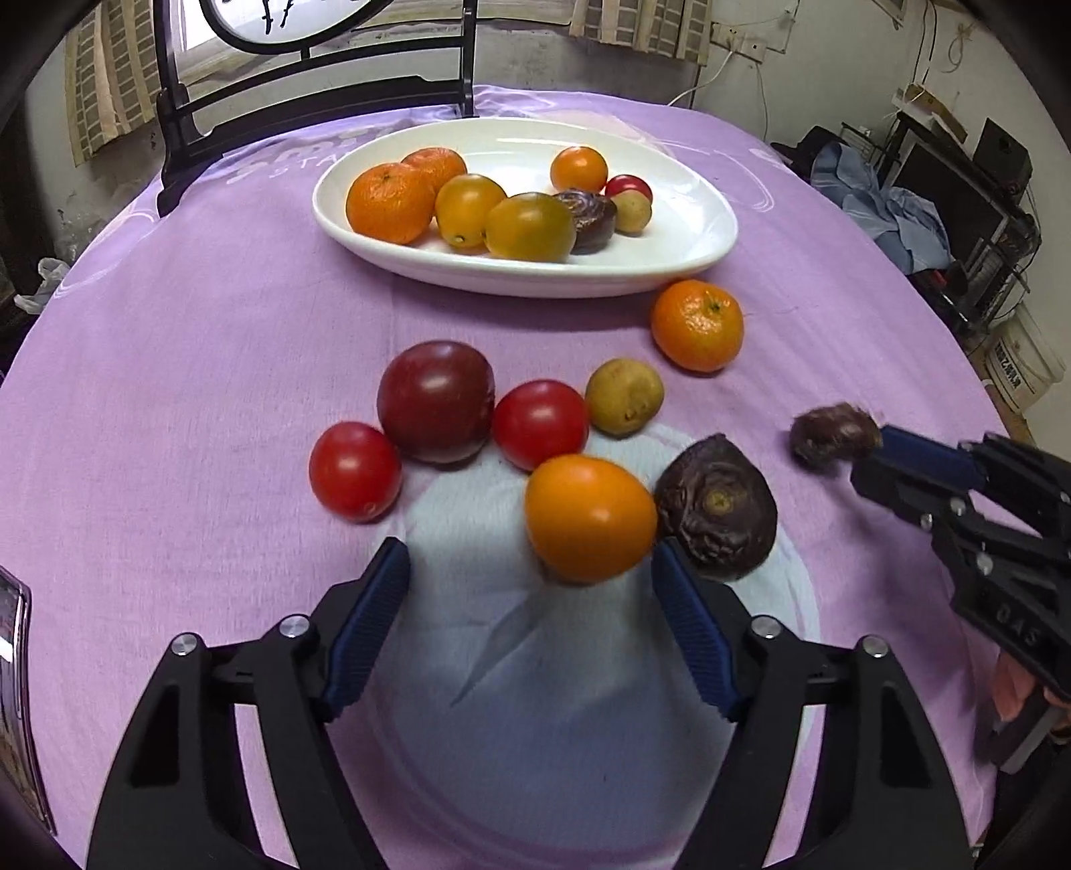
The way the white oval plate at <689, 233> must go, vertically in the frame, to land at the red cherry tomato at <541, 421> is down.
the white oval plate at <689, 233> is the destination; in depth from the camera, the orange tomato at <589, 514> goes farther
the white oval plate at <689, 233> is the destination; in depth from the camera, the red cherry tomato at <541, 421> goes farther
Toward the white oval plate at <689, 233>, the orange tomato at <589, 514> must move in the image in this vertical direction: up.
